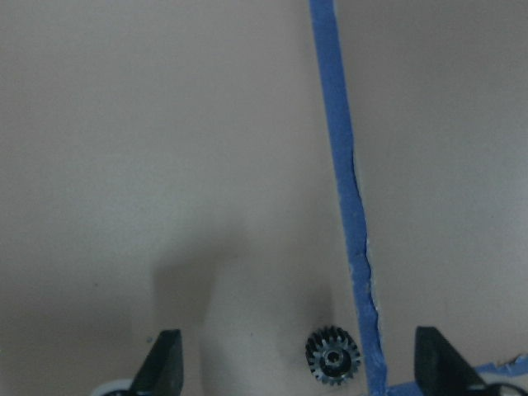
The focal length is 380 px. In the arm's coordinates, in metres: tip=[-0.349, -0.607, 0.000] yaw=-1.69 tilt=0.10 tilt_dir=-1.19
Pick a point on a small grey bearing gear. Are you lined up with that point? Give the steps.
Small grey bearing gear: pixel (332, 354)
Going straight down, the gripper lands at: (293, 331)
Error right in the picture ≈ 0.016 m
Error up in the picture ≈ -0.009 m
Picture right, in the arm's axes = (cos(yaw), sin(yaw)) = (cos(-1.69), sin(-1.69)) = (-0.119, -0.993)
Picture up, in the arm's axes = (-sin(yaw), cos(yaw)) = (0.993, -0.119)
Move = error right × picture right + error up × picture up = 0.016 × (-0.119, -0.993) + (-0.009) × (0.993, -0.119) = (-0.011, -0.015) m
Goal = tip + move = (-0.349, -0.607) + (-0.011, -0.015) = (-0.360, -0.622) m
Distance to move = √((-0.011)² + (-0.015)²) = 0.019 m
Lined up (within 0.02 m)? 0.019 < 0.02, so yes
